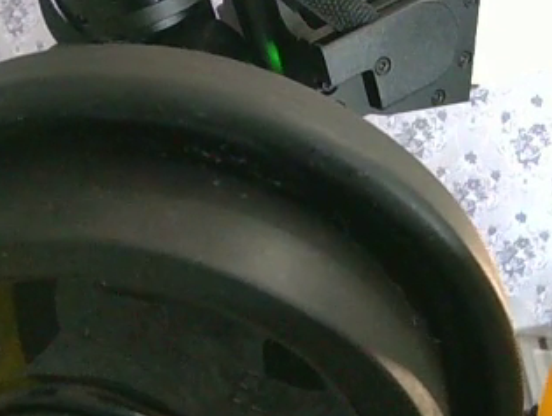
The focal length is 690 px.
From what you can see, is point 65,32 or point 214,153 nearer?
point 214,153

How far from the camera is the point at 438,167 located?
2.509 feet

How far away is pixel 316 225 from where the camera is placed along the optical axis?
0.068m

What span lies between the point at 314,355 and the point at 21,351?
30 mm

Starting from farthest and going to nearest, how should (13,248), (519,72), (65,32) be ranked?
(519,72) → (65,32) → (13,248)

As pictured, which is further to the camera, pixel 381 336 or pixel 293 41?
pixel 293 41

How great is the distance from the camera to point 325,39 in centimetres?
22.3

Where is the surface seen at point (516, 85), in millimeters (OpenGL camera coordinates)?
(243, 126, -721)

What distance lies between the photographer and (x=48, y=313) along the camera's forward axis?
0.067 m

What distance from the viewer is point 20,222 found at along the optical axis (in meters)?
0.060

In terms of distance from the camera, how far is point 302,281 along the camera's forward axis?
2.45 inches

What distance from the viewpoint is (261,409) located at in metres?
0.072

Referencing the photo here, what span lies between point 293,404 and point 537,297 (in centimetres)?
79.7

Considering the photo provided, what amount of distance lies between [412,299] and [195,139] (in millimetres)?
28

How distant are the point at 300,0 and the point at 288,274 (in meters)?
0.178

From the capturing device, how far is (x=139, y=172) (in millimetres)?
65

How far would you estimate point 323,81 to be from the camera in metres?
0.227

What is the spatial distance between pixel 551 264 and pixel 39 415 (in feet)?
2.590

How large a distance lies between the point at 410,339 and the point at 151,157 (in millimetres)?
30

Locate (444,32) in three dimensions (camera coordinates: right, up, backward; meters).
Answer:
(0.056, 0.059, -0.235)

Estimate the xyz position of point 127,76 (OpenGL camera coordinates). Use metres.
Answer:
(-0.014, 0.013, -0.064)

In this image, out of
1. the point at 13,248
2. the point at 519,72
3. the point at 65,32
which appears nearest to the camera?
the point at 13,248

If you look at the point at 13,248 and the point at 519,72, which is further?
the point at 519,72
